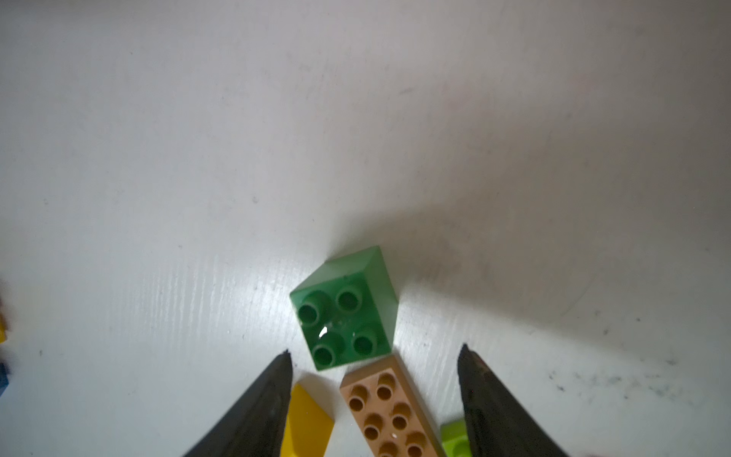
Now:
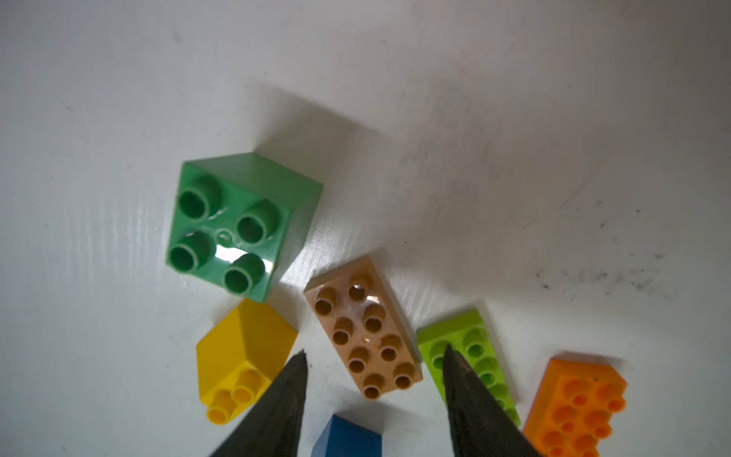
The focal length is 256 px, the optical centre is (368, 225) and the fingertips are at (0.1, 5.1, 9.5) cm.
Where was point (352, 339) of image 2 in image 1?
[382, 434]
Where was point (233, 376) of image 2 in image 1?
out of view
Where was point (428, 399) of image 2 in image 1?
out of view
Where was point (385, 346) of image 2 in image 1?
[411, 444]
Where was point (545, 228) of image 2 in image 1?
[550, 333]
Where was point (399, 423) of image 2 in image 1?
out of view
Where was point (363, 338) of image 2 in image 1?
[391, 434]
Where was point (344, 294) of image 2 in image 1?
[373, 393]
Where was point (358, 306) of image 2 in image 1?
[386, 404]
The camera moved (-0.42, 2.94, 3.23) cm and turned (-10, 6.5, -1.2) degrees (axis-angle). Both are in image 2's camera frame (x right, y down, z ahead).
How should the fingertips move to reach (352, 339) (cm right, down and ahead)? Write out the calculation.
Same point in image 1: (382, 434)
Lens distortion: small, but non-square pixels can throw off triangulation
Depth ≈ 12.4 cm
Right of the camera ≈ -0.8 cm
Down from the camera ≈ 5.2 cm
Offset = (right, down, depth) - fingertips = (-0.8, 5.2, 12.4) - (0.1, 5.1, 9.5) = (-0.9, 0.1, 2.9) cm
Between the fingers? no
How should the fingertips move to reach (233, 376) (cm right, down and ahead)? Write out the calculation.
Same point in image 1: out of view, so can't triangulate
Depth ≈ 10.5 cm
Right of the camera ≈ -5.6 cm
Down from the camera ≈ 5.8 cm
Offset = (right, down, depth) - fingertips = (-5.6, 5.8, 10.5) - (0.1, 5.1, 9.5) = (-5.7, 0.7, 1.0) cm
Between the fingers? no
